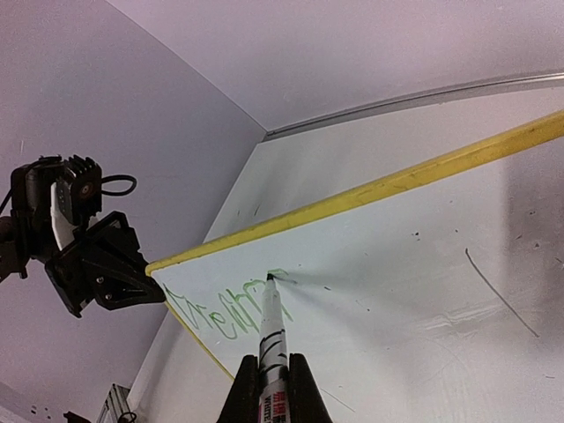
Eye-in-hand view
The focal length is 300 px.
shallower of the faint thin grey stroke located at 491,286 and the surface at 438,40:
The faint thin grey stroke located at 491,286.
the white-barrelled marker located at 271,330 or the surface at 136,176 in front:
The white-barrelled marker located at 271,330.
depth separation the surface at 461,66 to the surface at 37,151:
12.1 cm.
estimated depth of the surface at 278,134:
72.6 cm.
